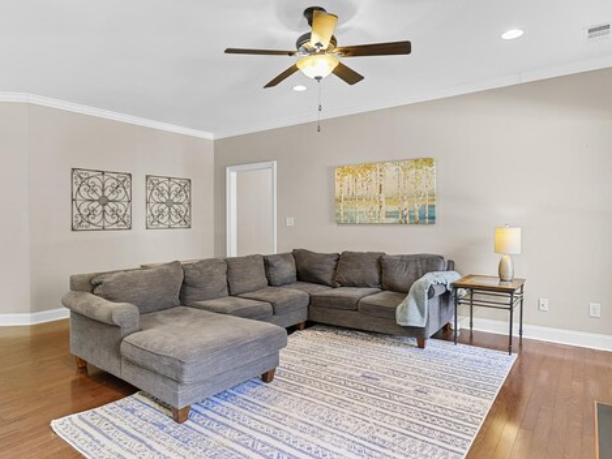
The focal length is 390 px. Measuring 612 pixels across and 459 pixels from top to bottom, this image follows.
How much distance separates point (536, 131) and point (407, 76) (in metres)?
1.39

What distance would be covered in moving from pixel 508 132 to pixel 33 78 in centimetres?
492

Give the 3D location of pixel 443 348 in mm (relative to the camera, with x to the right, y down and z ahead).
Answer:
(1281, 1117, 3612)

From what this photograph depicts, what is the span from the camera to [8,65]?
3.73m

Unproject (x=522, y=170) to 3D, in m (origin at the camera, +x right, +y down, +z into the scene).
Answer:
(2.20, -0.60, 3.95)

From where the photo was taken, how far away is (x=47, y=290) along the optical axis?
4744 millimetres

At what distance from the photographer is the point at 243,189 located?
24.3ft

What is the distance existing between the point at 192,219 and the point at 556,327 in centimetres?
515

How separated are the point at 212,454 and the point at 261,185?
19.4ft

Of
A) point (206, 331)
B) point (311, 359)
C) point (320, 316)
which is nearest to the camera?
point (206, 331)

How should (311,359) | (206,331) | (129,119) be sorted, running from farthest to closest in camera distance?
1. (129,119)
2. (311,359)
3. (206,331)

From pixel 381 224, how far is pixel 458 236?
37.3 inches

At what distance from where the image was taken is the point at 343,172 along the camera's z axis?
204 inches

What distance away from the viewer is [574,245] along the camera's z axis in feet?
12.1

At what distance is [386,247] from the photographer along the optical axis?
16.0 feet

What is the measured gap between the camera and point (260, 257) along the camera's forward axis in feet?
15.2

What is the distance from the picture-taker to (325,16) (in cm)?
245

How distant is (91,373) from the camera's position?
3.14m

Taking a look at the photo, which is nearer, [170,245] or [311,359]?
[311,359]

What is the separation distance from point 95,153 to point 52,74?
134 cm

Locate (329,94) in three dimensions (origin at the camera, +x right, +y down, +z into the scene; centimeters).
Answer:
(28, -159, 464)
